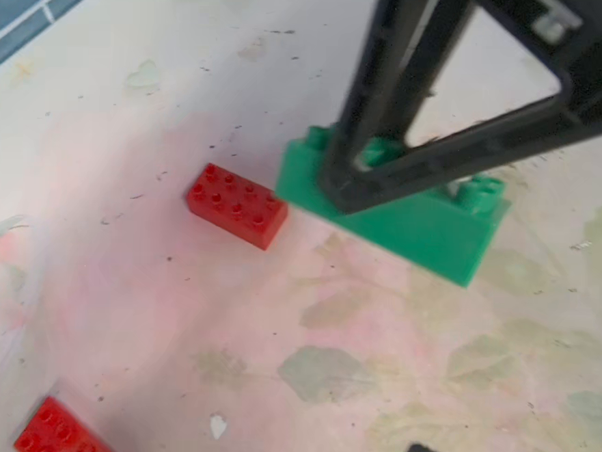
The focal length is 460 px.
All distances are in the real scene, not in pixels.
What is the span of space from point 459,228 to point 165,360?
0.629ft

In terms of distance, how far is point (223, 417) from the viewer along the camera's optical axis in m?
0.262

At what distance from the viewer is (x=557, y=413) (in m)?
0.269

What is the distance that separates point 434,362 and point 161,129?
244 mm

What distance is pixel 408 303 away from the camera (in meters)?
0.293

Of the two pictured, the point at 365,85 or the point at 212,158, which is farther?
the point at 212,158

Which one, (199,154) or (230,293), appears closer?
(230,293)

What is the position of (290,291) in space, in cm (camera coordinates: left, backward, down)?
(1.0, -29.6, 3.8)

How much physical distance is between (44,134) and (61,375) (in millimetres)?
201

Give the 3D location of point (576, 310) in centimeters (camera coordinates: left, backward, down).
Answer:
(-14.0, -29.4, 4.1)

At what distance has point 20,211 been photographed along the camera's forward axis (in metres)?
0.324

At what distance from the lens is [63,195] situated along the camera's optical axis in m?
0.331

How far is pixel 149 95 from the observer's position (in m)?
0.377

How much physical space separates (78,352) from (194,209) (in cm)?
11.7

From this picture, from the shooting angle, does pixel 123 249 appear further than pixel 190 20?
No

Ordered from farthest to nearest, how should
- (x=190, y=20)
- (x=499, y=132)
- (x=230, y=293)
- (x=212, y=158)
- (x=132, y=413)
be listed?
(x=190, y=20) → (x=212, y=158) → (x=230, y=293) → (x=132, y=413) → (x=499, y=132)

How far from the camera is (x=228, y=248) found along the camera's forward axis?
1.014ft

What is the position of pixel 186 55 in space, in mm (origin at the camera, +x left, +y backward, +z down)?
(104, -397, -143)

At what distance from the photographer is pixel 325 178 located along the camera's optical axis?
157 mm

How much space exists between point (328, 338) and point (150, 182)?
16.4cm

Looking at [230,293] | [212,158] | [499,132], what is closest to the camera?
[499,132]

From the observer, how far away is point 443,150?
0.136 metres

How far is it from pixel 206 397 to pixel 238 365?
0.083ft
